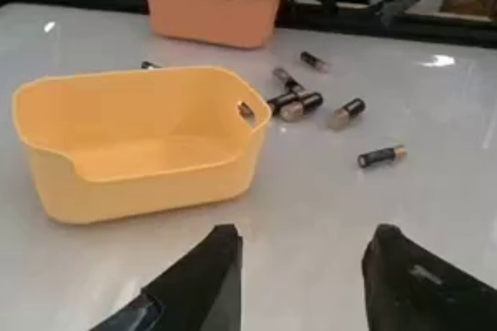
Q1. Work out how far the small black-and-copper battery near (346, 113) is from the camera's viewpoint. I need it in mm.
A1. approx. 461 mm

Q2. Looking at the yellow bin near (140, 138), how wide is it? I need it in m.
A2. approx. 0.142 m

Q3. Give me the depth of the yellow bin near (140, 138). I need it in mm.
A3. approx. 405 mm

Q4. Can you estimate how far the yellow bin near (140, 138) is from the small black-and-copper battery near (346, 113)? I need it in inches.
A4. approx. 7.0 in

